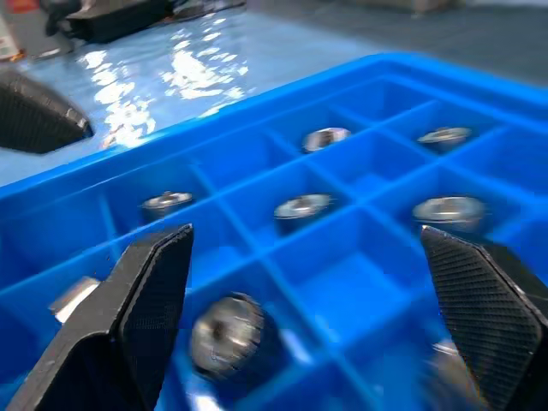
Let me know whether point (x=44, y=250) is farther from the camera than 400 millimeters. (Y/N)

N.

Let me know whether point (x=53, y=244) is farther from the camera than 90 millimeters. (Y/N)

Y.

Let me know whether point (x=74, y=267) is farther from the camera than 90 millimeters. (Y/N)

Y.

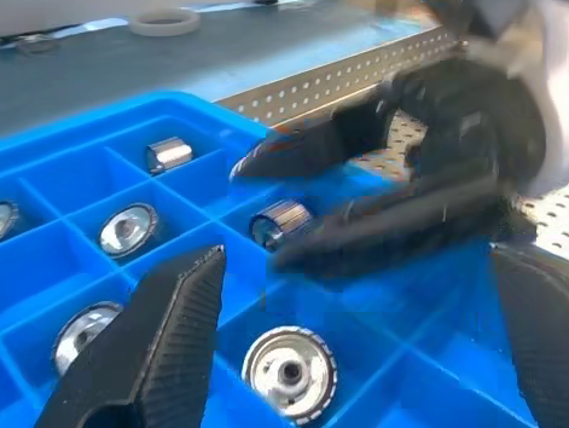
Let me know whether point (x=48, y=232) is farther from the camera than 400 millimeters. (Y/N)

N.

Let me know whether point (x=209, y=38) is farther from the camera than 300 millimeters. (Y/N)

Y.

Let me know whether point (x=248, y=59) is farther from the camera than 400 millimeters. (Y/N)

Y.

